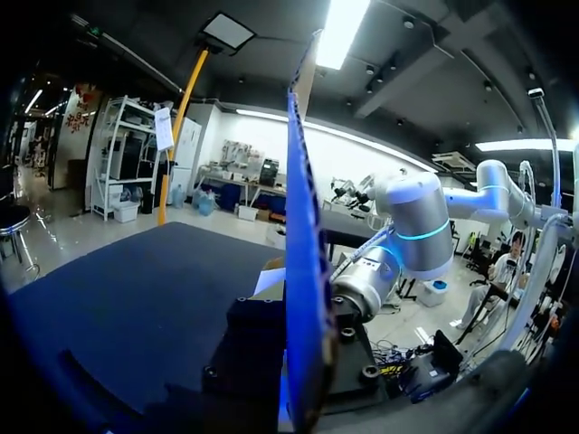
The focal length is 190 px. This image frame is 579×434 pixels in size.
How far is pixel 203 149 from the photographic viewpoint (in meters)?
4.21

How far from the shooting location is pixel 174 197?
3.47 m

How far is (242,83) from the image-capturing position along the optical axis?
4035 mm

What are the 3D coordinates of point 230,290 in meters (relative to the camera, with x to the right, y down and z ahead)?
(-0.134, 0.174, 0.382)

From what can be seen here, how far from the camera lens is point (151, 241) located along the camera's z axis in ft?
1.54

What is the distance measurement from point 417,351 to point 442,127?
15.791 feet

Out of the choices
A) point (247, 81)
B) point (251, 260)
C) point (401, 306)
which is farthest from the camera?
point (247, 81)

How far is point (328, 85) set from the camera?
3.46 meters

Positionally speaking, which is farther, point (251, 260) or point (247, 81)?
point (247, 81)

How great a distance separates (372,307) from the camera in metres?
0.25

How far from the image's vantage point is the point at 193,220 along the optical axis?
3.09 meters

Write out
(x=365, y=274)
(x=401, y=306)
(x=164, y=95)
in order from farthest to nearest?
1. (x=164, y=95)
2. (x=401, y=306)
3. (x=365, y=274)

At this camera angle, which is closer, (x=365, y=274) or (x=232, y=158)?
(x=365, y=274)

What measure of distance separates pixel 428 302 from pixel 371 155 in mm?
4137

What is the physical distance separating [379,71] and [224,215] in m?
4.17

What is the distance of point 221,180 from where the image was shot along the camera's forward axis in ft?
14.07

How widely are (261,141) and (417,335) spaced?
502.6 centimetres

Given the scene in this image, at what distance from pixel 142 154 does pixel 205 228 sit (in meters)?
1.94

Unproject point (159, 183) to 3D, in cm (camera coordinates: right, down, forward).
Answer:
(-263.1, -58.3, 314.8)

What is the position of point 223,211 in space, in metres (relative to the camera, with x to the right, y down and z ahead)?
(-1.559, -0.024, 4.251)

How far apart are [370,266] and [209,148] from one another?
510.8 cm

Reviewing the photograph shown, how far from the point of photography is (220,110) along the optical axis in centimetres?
446.2

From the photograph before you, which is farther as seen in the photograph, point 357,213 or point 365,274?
point 357,213
